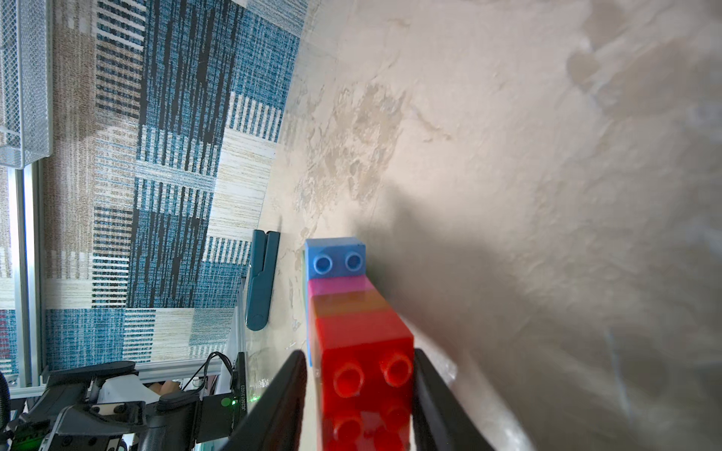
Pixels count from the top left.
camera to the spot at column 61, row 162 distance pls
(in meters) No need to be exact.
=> About 0.47 m
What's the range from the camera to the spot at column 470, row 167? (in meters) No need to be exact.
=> About 0.12 m
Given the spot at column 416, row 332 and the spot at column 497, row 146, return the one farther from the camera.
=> The spot at column 416, row 332
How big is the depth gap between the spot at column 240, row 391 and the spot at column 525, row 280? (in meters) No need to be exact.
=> About 0.37 m
